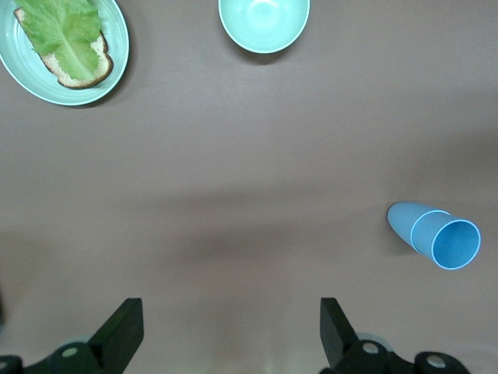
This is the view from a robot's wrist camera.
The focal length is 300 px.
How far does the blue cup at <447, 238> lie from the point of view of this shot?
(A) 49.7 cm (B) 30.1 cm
(A)
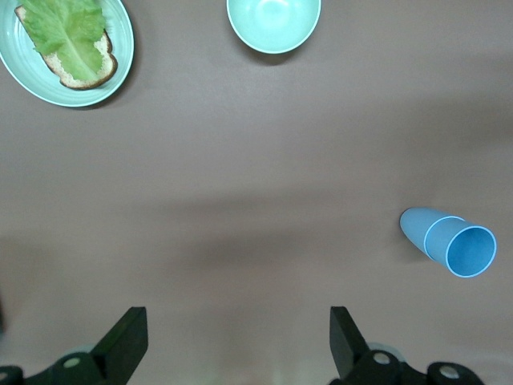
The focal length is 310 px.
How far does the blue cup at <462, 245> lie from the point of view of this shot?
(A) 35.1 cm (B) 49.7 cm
(B)
